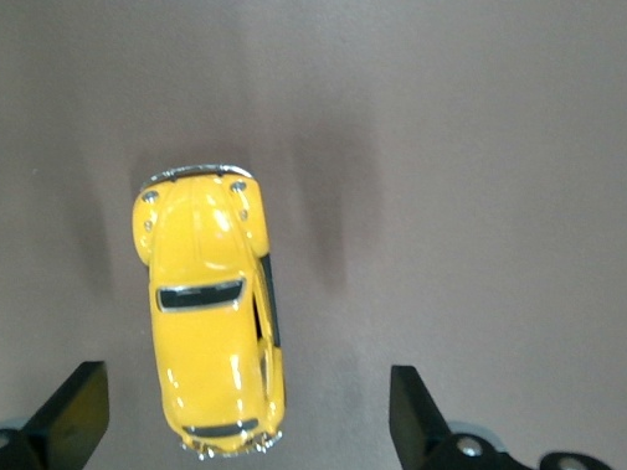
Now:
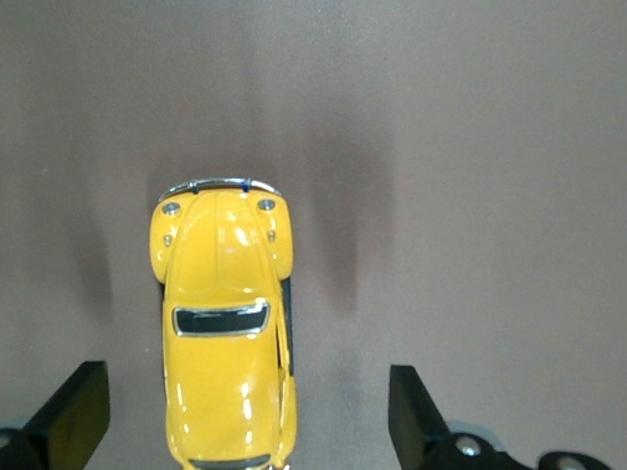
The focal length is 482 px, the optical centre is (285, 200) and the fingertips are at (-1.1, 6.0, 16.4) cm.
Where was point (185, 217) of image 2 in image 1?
[163, 204]
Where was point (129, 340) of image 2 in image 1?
[128, 324]
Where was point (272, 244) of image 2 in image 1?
[245, 223]
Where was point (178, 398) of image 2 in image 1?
[167, 371]
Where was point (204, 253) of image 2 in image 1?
[182, 235]
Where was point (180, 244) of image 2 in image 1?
[160, 229]
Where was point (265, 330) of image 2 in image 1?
[241, 302]
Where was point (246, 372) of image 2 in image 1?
[227, 342]
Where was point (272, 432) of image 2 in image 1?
[257, 398]
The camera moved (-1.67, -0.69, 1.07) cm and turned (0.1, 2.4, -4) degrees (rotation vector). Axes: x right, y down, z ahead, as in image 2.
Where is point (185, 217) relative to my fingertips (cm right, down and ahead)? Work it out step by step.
Match in image 1: (163, 204)
Lens distortion: small
With the camera's turn undone = (163, 204) rotated by (-0.1, -2.4, 4) degrees = (141, 196)
Disparity in x = 141 − 185 = -44 px
Pixels from centre = 141 − 285 = -144 px
Depth = (focal length × move right − pixels from centre × move ahead) / disparity = (482 × (-1.67) − (-144) × 1.07) / (-44) = (-804.94 − (-154.08)) / (-44) = -650.86 / (-44) = 14.8 cm
Right of the camera = (x − centre x) × depth / focal length = (185 − 285) × 14.8 / 482 = -3.1 cm
Down from the camera = (y − centre y) × depth / focal length = (217 − 200) × 14.8 / 482 = 0.5 cm
Offset = (right, down, depth) − fingertips = (-3.1, 0.5, 14.8) − (-1.1, 6.0, 16.4) = (-2.0, -5.5, -1.6) cm
Is that point where the fingertips would close? no
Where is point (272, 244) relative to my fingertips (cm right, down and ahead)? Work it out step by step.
Match in image 1: (245, 223)
Lens distortion: small
With the camera's turn undone = (245, 223) rotated by (-0.1, -2.4, 4) degrees = (223, 220)
Disparity in x = 223 − 272 = -49 px
Pixels from centre = 223 − 285 = -62 px
Depth = (focal length × move right − pixels from centre × move ahead) / disparity = (482 × (-1.67) − (-62) × 1.07) / (-49) = (-804.94 − (-66.34)) / (-49) = -738.6 / (-49) = 15.1 cm
Right of the camera = (x − centre x) × depth / focal length = (272 − 285) × 15.1 / 482 = -0.4 cm
Down from the camera = (y − centre y) × depth / focal length = (244 − 200) × 15.1 / 482 = 1.4 cm
Offset = (right, down, depth) − fingertips = (-0.4, 1.4, 15.1) − (-1.1, 6.0, 16.4) = (0.7, -4.6, -1.3) cm
Is that point where the fingertips would close? no
